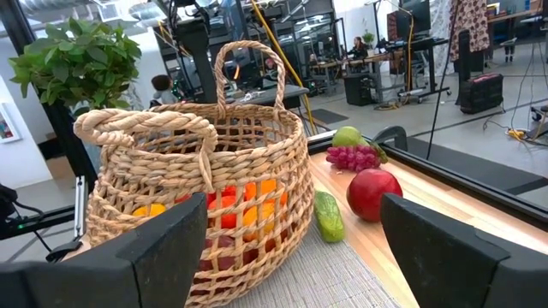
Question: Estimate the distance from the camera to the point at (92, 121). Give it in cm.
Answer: 14.6 cm

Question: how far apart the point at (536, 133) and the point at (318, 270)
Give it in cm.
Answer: 316.8 cm

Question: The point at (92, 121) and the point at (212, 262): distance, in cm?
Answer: 16.3 cm

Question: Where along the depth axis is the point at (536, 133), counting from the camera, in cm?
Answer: 247.9 cm

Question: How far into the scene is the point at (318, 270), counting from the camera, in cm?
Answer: 35.4 cm

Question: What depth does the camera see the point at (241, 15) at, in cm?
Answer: 102.0 cm

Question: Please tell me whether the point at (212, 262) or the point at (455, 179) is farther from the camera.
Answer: the point at (455, 179)

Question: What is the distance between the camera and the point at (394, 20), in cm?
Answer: 427.1 cm

